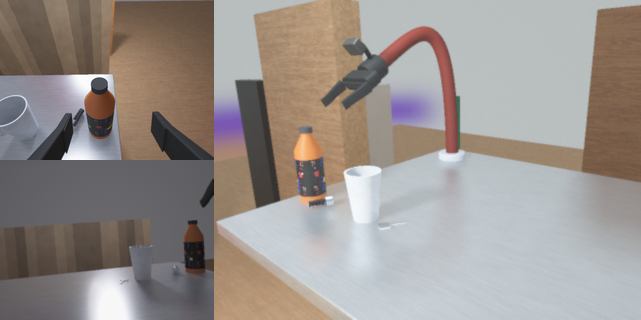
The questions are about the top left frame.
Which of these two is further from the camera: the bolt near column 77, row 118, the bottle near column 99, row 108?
The bolt.
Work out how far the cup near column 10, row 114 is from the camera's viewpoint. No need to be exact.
308 millimeters.
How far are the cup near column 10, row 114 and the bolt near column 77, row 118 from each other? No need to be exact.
163 millimeters.
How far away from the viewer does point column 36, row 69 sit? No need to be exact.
855 millimeters.
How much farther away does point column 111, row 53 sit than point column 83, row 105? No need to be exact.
1653 millimeters.
